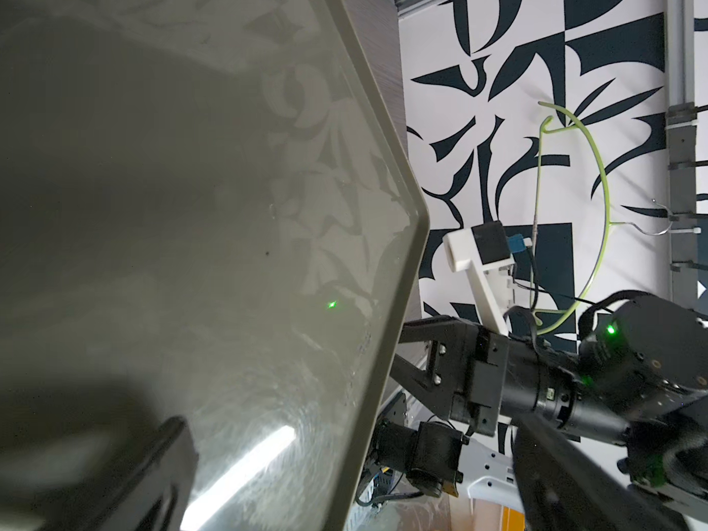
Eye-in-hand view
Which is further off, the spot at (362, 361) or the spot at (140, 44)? spot at (362, 361)
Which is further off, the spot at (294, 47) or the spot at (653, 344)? spot at (653, 344)
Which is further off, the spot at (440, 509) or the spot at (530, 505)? spot at (440, 509)
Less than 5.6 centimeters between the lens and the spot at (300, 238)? No
